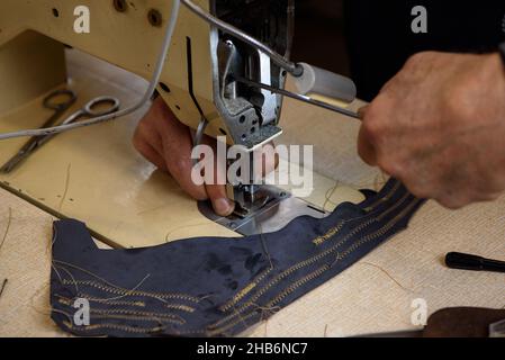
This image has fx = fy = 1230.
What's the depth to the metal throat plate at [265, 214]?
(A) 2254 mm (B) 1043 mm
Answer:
B
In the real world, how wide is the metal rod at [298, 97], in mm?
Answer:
4 mm
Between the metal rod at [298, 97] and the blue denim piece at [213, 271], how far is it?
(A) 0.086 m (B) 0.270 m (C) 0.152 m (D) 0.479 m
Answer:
C
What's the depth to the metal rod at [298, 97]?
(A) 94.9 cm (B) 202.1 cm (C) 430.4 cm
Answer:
A
